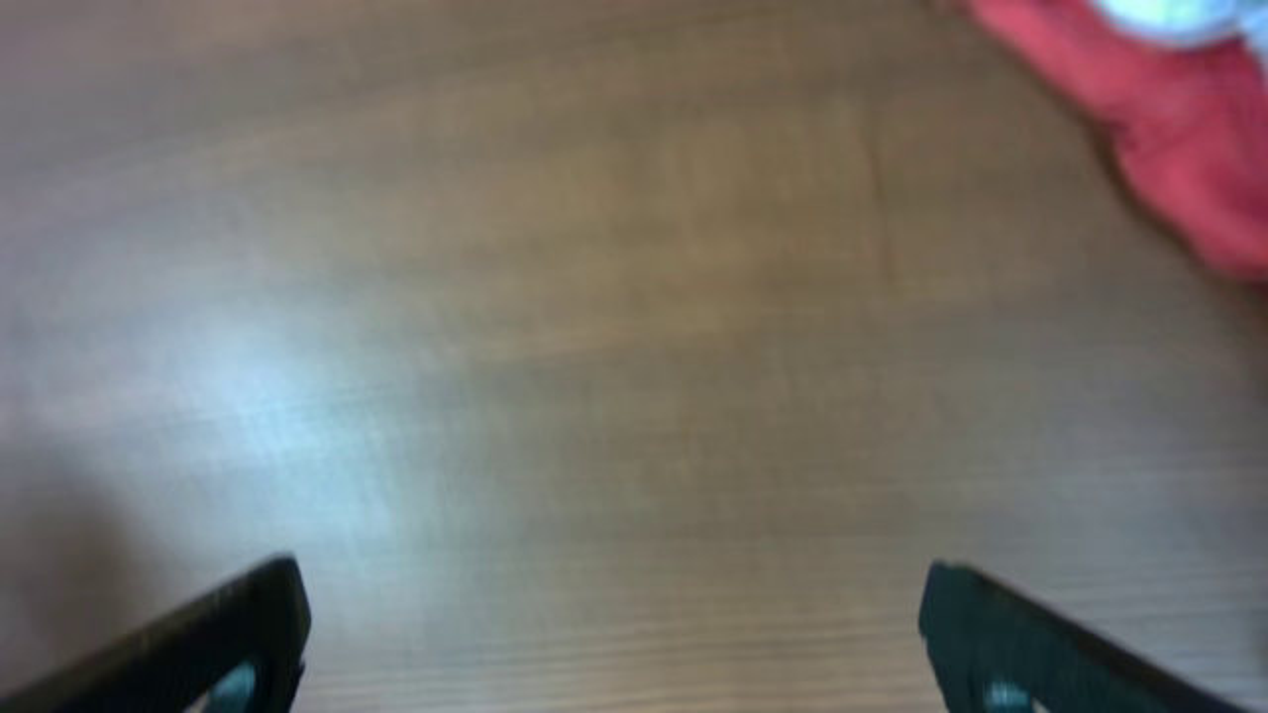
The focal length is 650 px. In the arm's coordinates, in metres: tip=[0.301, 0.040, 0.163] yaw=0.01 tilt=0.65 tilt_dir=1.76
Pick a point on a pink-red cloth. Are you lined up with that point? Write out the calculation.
Pink-red cloth: pixel (1177, 101)
Spot straight below the gripper: (687, 525)
Error right in the image ≈ 0.195 m
Error up in the image ≈ 0.162 m
Image right, in the arm's axes = (cos(yaw), sin(yaw)) = (cos(0.01), sin(0.01)) = (1.000, 0.010)
Image up, in the arm's axes = (-sin(yaw), cos(yaw)) = (-0.010, 1.000)
Move = error right · image right + error up · image up = 0.195 · (1.000, 0.010) + 0.162 · (-0.010, 1.000) = (0.193, 0.164) m
New position = tip + move = (0.301, 0.040) + (0.193, 0.164) = (0.494, 0.204) m
Length of the move = √(0.193² + 0.164²) = 0.253 m
Lined up (within 0.02 m)? 0.253 ≥ 0.02, so no
